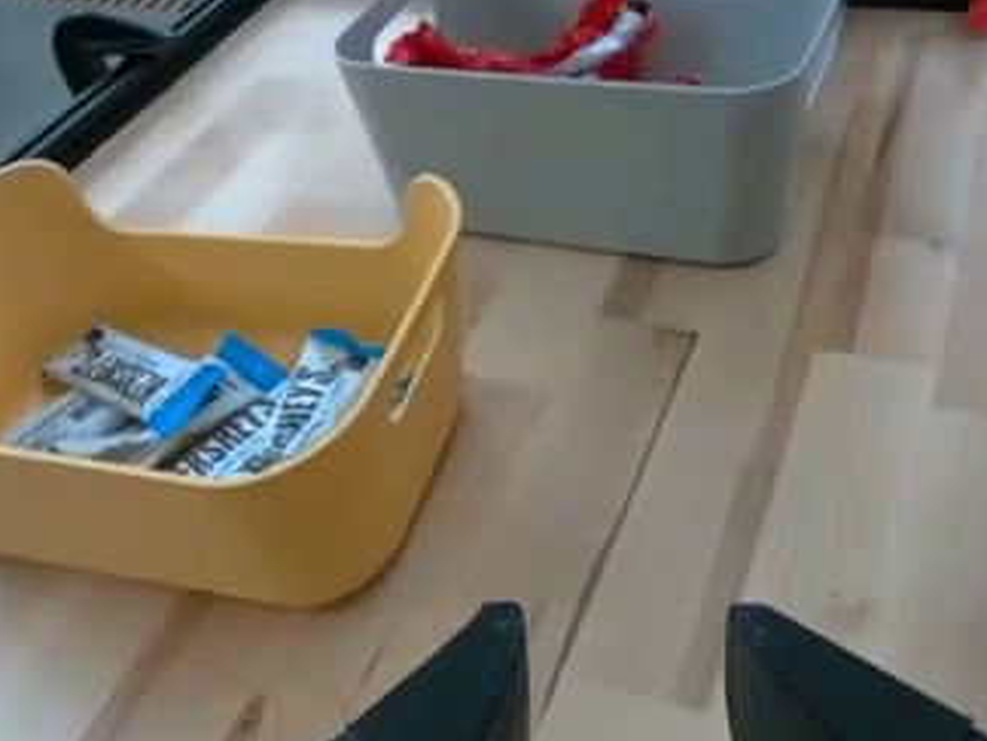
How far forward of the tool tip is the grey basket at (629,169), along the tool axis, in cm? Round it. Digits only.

30

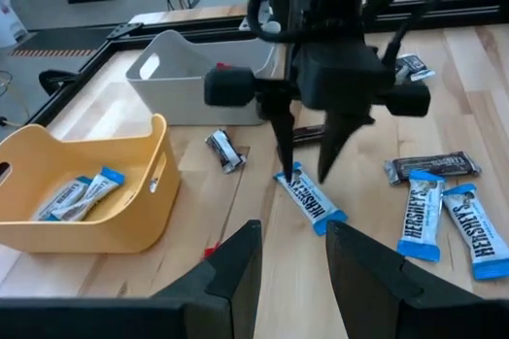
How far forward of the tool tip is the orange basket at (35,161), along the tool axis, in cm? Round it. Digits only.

27

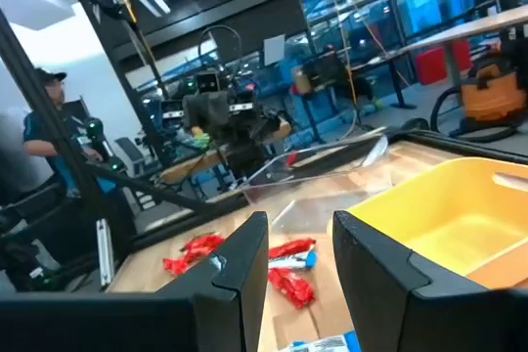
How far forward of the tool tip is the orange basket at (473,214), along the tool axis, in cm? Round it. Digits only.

25

